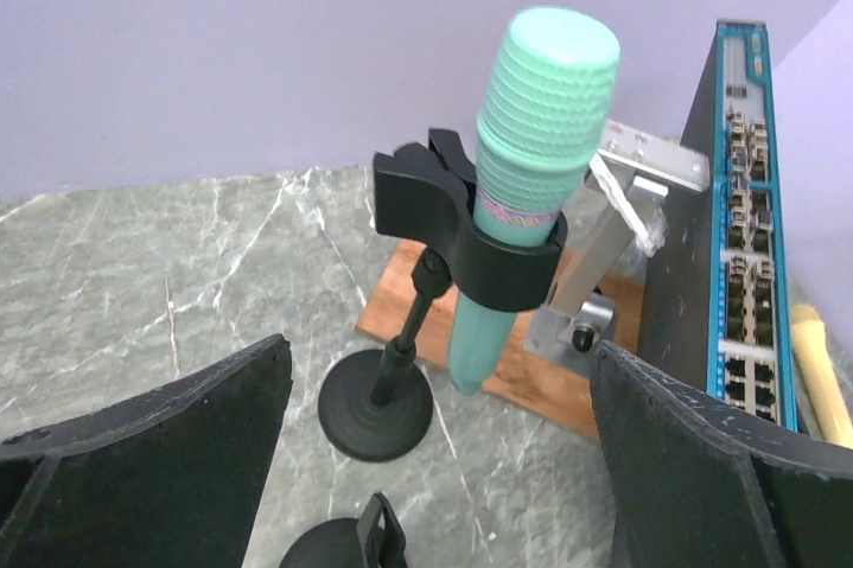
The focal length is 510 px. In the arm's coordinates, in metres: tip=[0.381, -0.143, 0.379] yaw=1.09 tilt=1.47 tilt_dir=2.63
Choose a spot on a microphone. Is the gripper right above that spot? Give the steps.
Microphone: pixel (541, 121)
Going straight down, the gripper lands at: (339, 523)
Offset right in the picture: about 0.023 m
Offset up in the picture: about 0.066 m
Picture right, in the arm's axes = (cos(yaw), sin(yaw)) = (cos(1.09), sin(1.09)) = (0.462, 0.887)
Picture up, in the arm's axes = (-sin(yaw), cos(yaw)) = (-0.887, 0.462)
Move = offset right * picture right + offset up * picture up = 0.023 * (0.462, 0.887) + 0.066 * (-0.887, 0.462) = (-0.048, 0.051) m
New position = tip + move = (0.381, -0.143) + (-0.048, 0.051) = (0.333, -0.092) m
Distance to move = sqrt((-0.048)^2 + 0.051^2) = 0.070 m
Lined up (within 0.02 m)? 0.070 >= 0.02, so no
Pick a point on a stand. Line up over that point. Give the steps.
Stand: pixel (335, 546)
Going straight down, the gripper lands at: (339, 523)
Offset right in the picture: about -0.001 m
Offset up in the picture: about -0.018 m
Picture right, in the arm's axes = (cos(yaw), sin(yaw)) = (cos(1.09), sin(1.09)) = (0.462, 0.887)
Picture up, in the arm's axes = (-sin(yaw), cos(yaw)) = (-0.887, 0.462)
Move = offset right * picture right + offset up * picture up = -0.001 * (0.462, 0.887) + (-0.018) * (-0.887, 0.462) = (0.016, -0.009) m
New position = tip + move = (0.381, -0.143) + (0.016, -0.009) = (0.397, -0.152) m
Distance to move = sqrt(0.016^2 + (-0.009)^2) = 0.018 m
Already lined up (within 0.02 m)? 0.018 < 0.02, so yes
